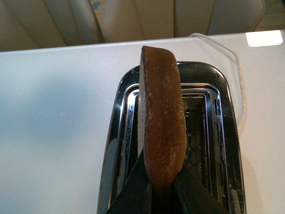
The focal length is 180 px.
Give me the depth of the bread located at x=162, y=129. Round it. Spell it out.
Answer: three inches
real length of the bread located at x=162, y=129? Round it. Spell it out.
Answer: three inches
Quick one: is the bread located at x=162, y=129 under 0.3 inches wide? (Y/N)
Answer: N
